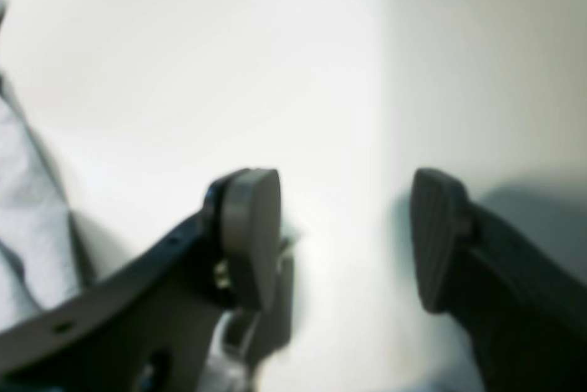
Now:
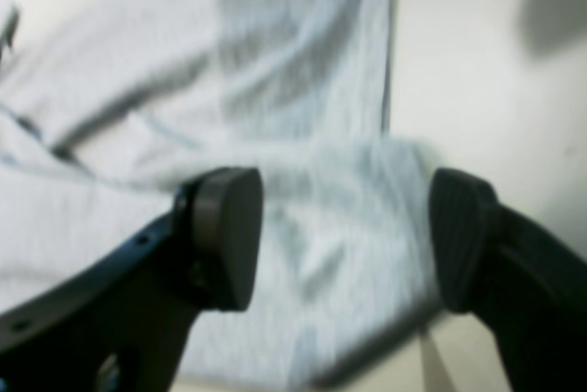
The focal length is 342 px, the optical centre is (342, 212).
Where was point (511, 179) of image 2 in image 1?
out of view
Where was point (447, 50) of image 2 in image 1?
out of view
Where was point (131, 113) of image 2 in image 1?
hidden
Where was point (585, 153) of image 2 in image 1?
out of view
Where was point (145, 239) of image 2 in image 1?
on the gripper
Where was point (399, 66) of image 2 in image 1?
out of view
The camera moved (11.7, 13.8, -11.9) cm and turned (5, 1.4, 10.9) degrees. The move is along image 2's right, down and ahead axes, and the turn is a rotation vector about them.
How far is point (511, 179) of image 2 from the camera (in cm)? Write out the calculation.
In image 1: out of view, so can't triangulate
Estimated depth ≈ 19.4 cm
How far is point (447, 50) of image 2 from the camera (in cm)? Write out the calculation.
In image 1: out of view, so can't triangulate
Estimated depth ≈ 21.6 cm
